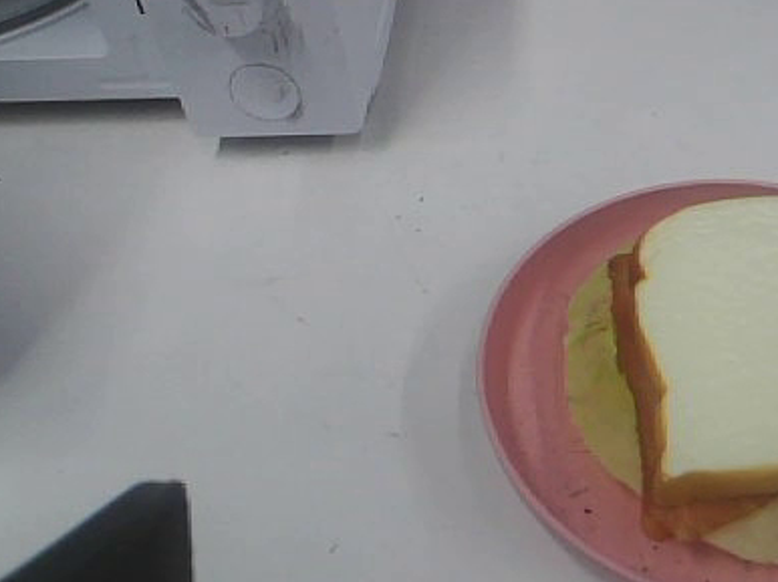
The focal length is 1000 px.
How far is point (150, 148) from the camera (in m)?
0.561
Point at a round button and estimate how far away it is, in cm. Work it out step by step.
Location: (265, 91)
Edges: (230, 92), (299, 92)
Span in pixels = 299 - 230 = 69 px
Physical span ≈ 3.5 cm
Depth = focal length × physical span / span in pixels = 1000 × 3.5 / 69 = 50.7 cm
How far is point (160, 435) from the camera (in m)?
0.434
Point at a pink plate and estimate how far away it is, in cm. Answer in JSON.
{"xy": [587, 508], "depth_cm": 39.1}
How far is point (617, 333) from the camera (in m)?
0.410
